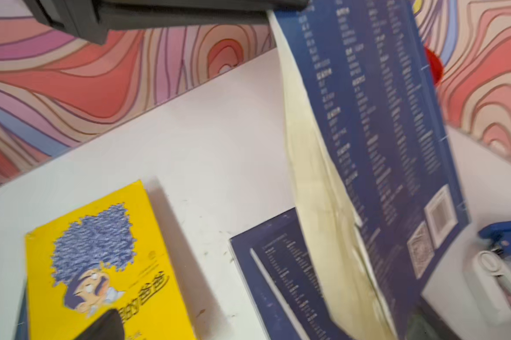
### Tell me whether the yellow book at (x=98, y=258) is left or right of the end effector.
left

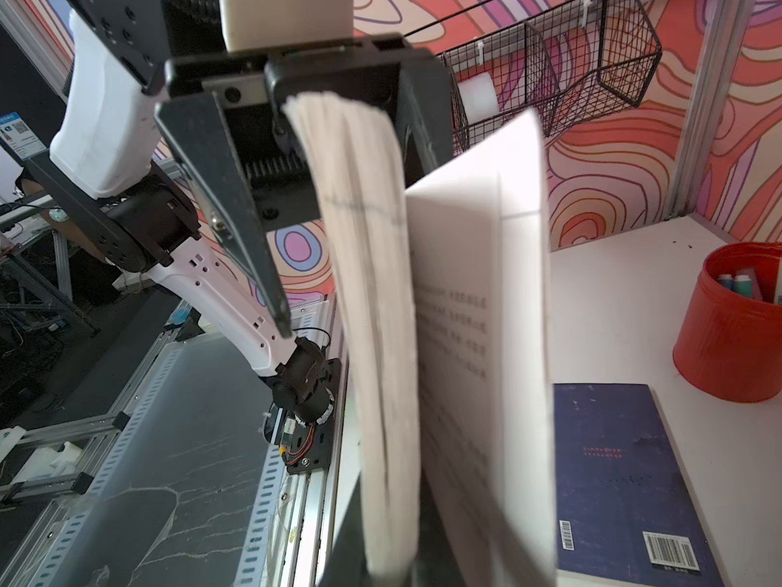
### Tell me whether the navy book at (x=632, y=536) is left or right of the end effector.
right

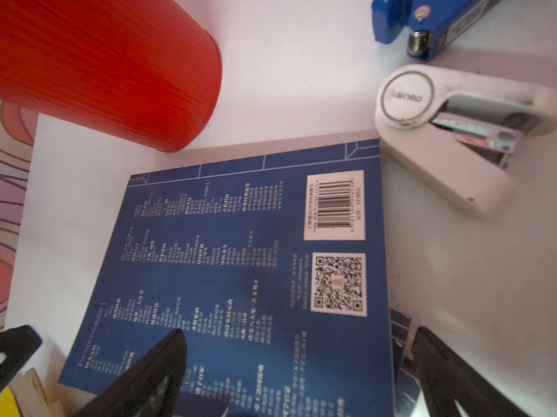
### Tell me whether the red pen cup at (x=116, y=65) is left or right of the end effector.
left

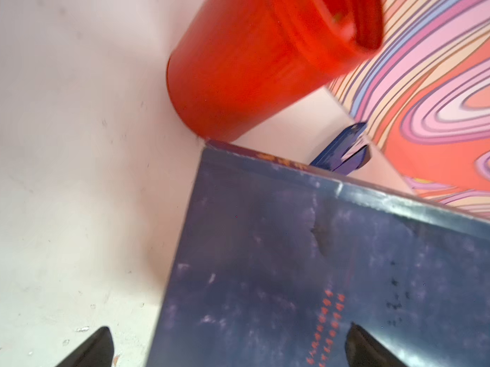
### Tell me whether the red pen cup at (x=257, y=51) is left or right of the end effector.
right

